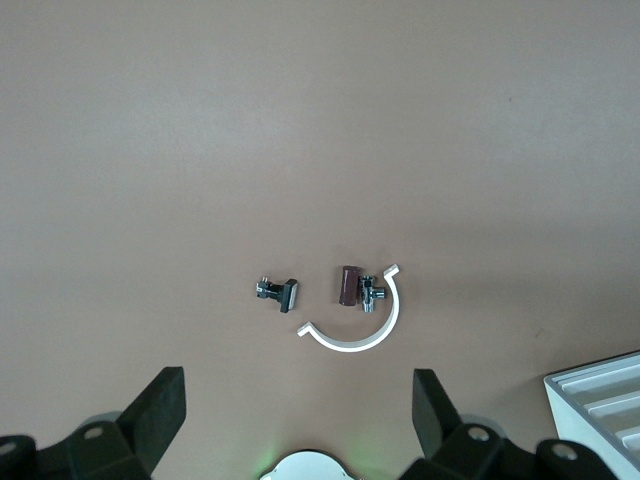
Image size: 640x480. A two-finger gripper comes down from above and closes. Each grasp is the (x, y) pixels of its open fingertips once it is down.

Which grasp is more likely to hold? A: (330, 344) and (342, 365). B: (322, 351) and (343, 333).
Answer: B

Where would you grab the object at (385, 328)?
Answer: [[371, 323], [383, 344]]

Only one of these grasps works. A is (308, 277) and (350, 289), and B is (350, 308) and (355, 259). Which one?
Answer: B

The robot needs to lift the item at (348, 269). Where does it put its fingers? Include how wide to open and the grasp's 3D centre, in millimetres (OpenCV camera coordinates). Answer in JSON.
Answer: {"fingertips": [[350, 310], [371, 265]], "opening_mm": 85, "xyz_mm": [62, 73, 640]}

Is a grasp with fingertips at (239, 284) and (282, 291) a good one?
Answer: No

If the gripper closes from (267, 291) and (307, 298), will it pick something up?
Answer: No

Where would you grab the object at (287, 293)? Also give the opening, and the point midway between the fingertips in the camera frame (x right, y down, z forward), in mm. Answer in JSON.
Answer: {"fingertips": [[251, 286], [301, 295]], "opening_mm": 84, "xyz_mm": [-77, 78, 646]}

